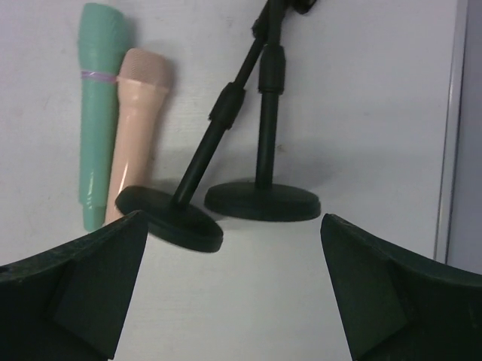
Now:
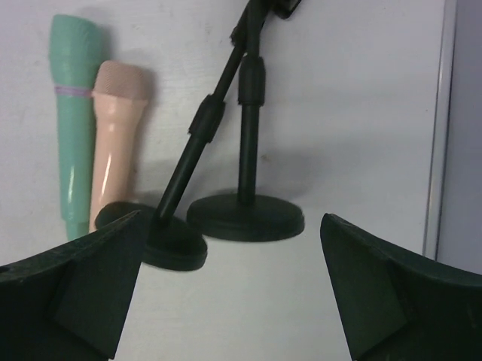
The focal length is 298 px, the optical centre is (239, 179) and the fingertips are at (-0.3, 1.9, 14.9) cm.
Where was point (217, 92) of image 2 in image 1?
[238, 80]
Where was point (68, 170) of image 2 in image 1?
[89, 155]
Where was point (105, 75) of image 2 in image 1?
[130, 61]
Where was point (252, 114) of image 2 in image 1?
[271, 102]
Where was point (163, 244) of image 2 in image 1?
[181, 223]
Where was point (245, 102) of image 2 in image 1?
[265, 89]
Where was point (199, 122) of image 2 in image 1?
[220, 107]
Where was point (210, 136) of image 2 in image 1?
[229, 123]
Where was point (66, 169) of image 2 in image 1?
[87, 154]
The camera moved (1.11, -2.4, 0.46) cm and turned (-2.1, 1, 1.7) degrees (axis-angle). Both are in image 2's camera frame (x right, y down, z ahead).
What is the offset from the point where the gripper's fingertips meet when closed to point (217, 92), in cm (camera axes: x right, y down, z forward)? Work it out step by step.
Same point in image 1: (238, 80)
Lens distortion: small
Corrected for the turn = (238, 80) rotated by (2.1, -1, -1.7) degrees = (230, 68)
Shift in y = 68 - 92 = -24 px
Pixels from centre = 68 - 179 = -111 px
Depth = (focal length × move down - pixels from centre × move ahead) / shift = (298 × (-2.4) - (-111) × 0.46) / (-24) = (-715.2 - (-51.06)) / (-24) = -664.14 / (-24) = 27.7 cm
Right of the camera = (x - centre x) × depth / focal length = (217 - 239) × 27.7 / 298 = -2.0 cm
Down from the camera = (y - centre y) × depth / focal length = (92 - 179) × 27.7 / 298 = -8.1 cm
From the fingertips = (right, down, depth) - fingertips = (-2.0, -8.1, 27.7) - (-0.3, 1.9, 14.9) = (-1.7, -10.0, 12.8) cm
Between the fingers? no
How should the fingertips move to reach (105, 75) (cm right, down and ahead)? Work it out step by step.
Same point in image 1: (130, 61)
Lens distortion: small
Corrected for the turn = (130, 61) rotated by (2.1, -1, -1.7) degrees = (119, 51)
Shift in y = 51 - 75 = -24 px
Pixels from centre = 51 - 179 = -128 px
Depth = (focal length × move down - pixels from centre × move ahead) / shift = (298 × (-2.4) - (-128) × 0.46) / (-24) = (-715.2 - (-58.88)) / (-24) = -656.32 / (-24) = 27.3 cm
Right of the camera ≈ -12.5 cm
Down from the camera ≈ -9.6 cm
From the fingertips = (right, down, depth) - fingertips = (-12.5, -9.6, 27.3) - (-0.3, 1.9, 14.9) = (-12.2, -11.5, 12.4) cm
Between the fingers? no
